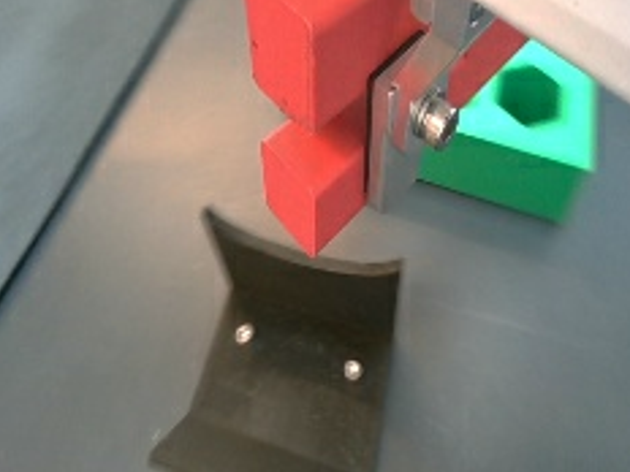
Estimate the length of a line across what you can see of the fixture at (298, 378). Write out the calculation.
Actual span ~ 11.7 cm
Edge pixels: (208, 359), (383, 397)
Span in pixels = sqrt((383 - 208)**2 + (397 - 359)**2) = 179 px
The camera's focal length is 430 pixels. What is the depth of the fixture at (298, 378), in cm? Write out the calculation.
Depth = focal length * actual span / span in pixels = 430 * 11.7 / 179 = 28.1 cm
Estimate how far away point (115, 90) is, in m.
0.395
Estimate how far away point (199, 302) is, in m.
0.310
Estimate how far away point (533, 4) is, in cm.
6.9
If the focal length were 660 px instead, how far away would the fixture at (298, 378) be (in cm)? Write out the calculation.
Depth = focal length * actual span / span in pixels = 660 * 11.7 / 179 = 43.1 cm
